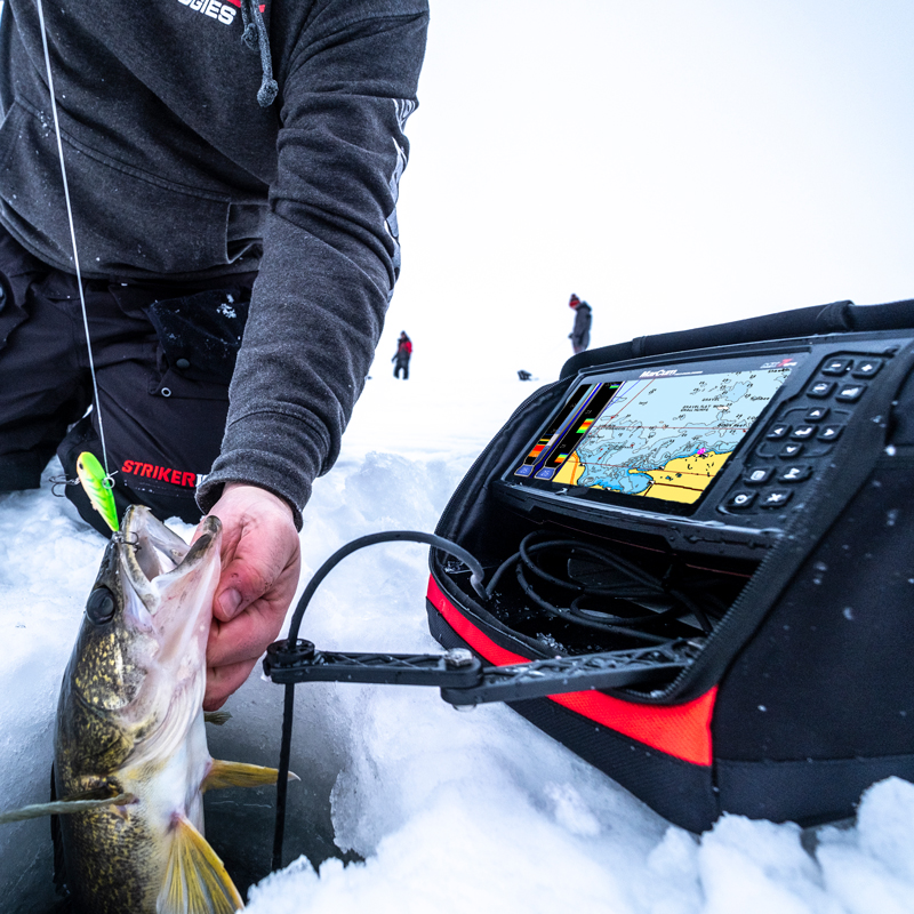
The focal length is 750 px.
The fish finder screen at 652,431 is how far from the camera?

Approx. 37 centimeters.

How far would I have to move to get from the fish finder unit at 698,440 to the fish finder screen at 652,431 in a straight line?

Approx. 3 centimeters.

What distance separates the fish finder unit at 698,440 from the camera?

Approx. 34 centimeters.

